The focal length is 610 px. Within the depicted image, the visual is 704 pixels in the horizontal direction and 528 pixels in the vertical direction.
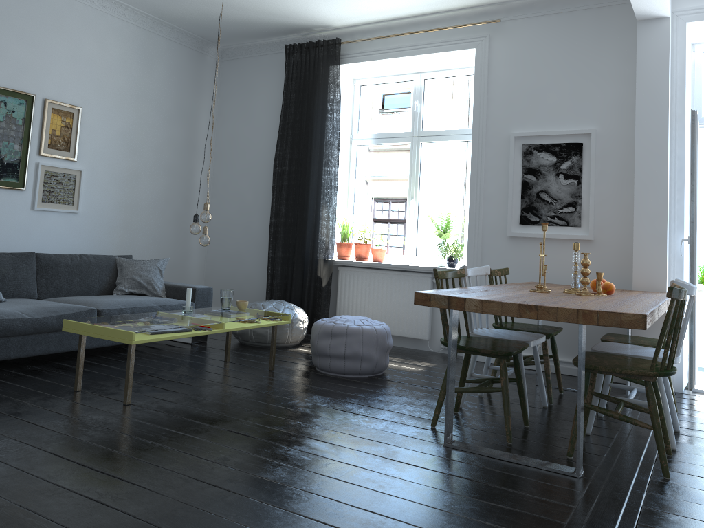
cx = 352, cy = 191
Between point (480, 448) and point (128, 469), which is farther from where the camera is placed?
point (480, 448)

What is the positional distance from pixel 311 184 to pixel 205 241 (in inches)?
86.8

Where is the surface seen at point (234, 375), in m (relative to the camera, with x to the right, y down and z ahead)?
(-0.80, 1.24, 4.09)

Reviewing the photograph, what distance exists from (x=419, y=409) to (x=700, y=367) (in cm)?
344

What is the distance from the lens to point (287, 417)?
3192mm

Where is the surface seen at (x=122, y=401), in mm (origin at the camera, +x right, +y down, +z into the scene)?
(-1252, 1143, 3306)

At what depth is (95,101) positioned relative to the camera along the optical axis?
5657 mm

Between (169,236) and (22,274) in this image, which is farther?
(169,236)

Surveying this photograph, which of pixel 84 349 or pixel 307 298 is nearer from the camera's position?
pixel 84 349

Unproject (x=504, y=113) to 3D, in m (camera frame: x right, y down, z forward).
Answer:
(1.33, -0.68, 5.29)

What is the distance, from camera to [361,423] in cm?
317

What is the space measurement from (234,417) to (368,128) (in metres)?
3.96

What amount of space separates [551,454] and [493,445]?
26cm

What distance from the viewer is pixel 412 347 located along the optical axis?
5.62 m

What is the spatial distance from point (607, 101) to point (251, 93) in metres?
3.74

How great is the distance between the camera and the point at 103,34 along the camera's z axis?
18.8 ft

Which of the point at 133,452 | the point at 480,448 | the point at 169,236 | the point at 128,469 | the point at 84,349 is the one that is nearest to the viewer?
the point at 128,469

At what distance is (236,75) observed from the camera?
696cm

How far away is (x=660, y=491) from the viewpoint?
2467 millimetres

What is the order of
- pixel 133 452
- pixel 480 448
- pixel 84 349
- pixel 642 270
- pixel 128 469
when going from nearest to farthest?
pixel 128 469
pixel 133 452
pixel 480 448
pixel 84 349
pixel 642 270

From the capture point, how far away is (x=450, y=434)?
2.91 metres

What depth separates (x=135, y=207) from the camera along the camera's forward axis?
239 inches

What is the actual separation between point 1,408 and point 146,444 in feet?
3.16
